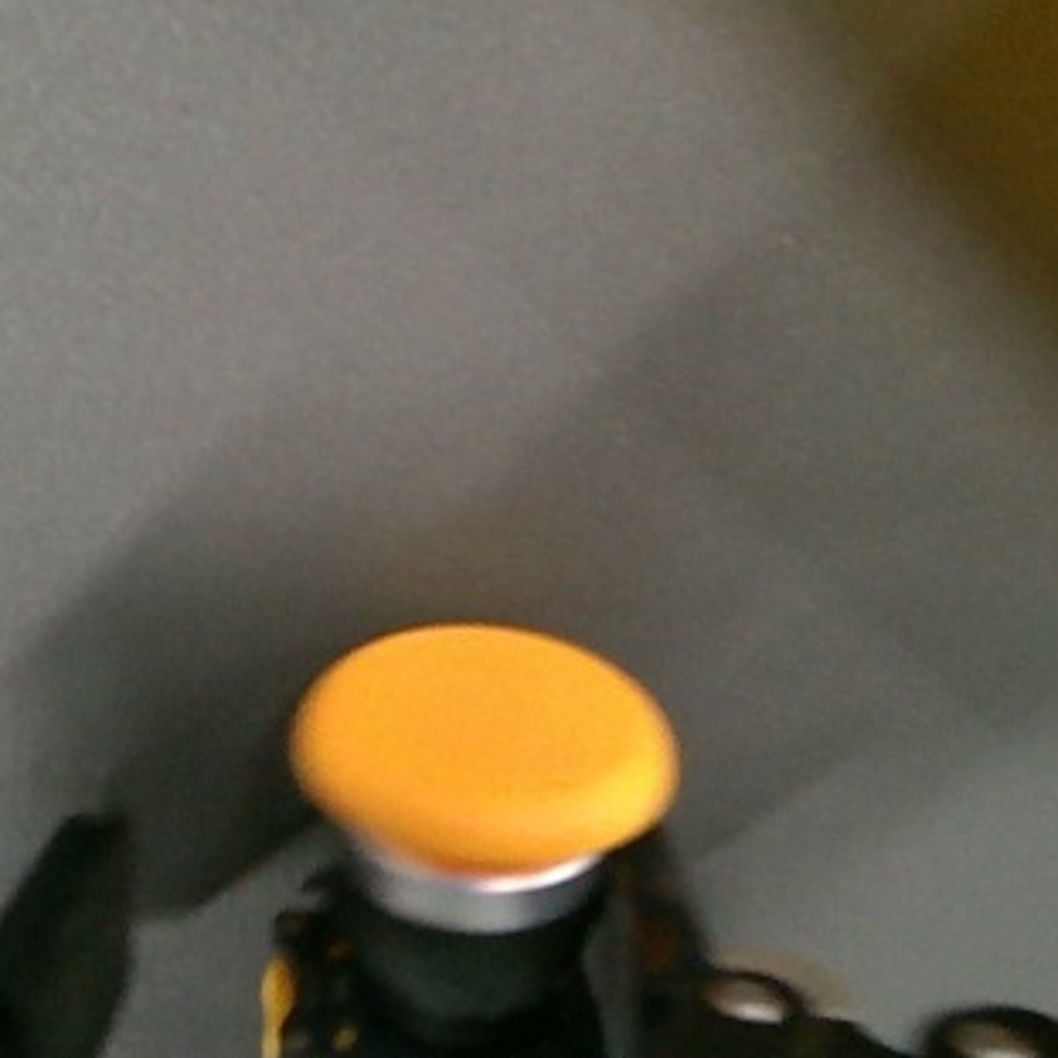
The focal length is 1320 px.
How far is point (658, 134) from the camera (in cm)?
14.1
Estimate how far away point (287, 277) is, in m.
0.14
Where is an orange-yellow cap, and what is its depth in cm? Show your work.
Pixel: (467, 750)
Edge pixels: (294, 750), (675, 750)
Span in the image = 675 - 294 = 381 px
True span ≈ 4.0 cm
Distance from the camera = focal length × true span / span in the image = 1320 × 4.0 / 381 = 13.9 cm
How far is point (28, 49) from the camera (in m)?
0.13
